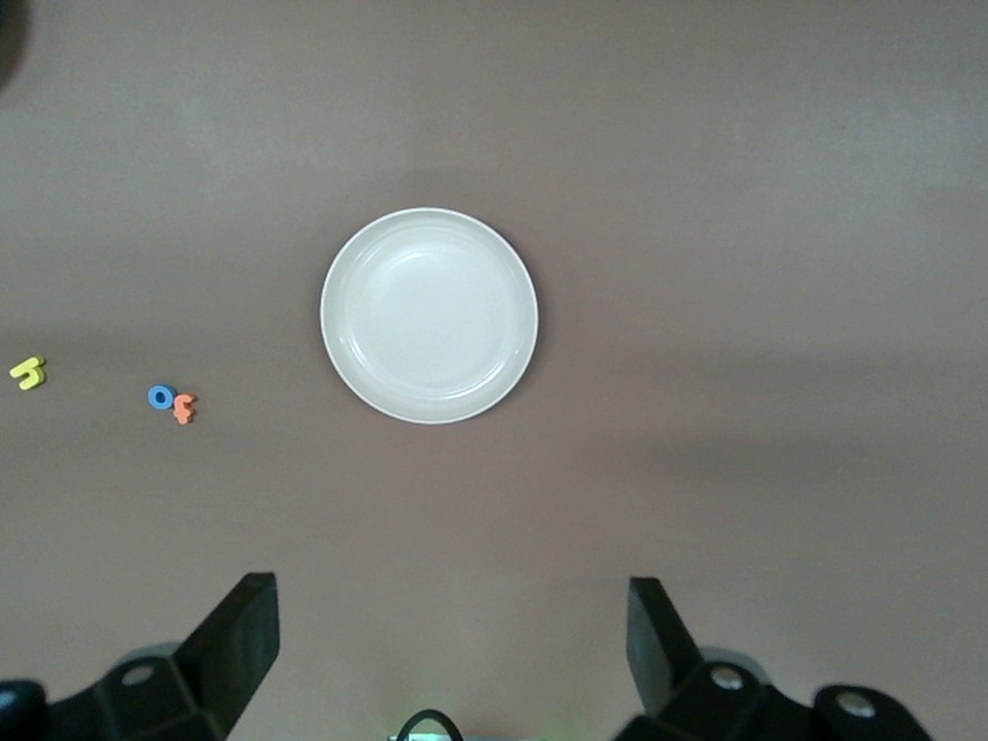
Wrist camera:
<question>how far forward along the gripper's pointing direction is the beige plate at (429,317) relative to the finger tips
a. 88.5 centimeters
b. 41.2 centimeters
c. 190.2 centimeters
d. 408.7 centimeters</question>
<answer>b</answer>
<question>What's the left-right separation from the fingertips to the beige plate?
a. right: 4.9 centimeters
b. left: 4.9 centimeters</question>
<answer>b</answer>
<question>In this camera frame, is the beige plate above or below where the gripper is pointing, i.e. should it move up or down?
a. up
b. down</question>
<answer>a</answer>
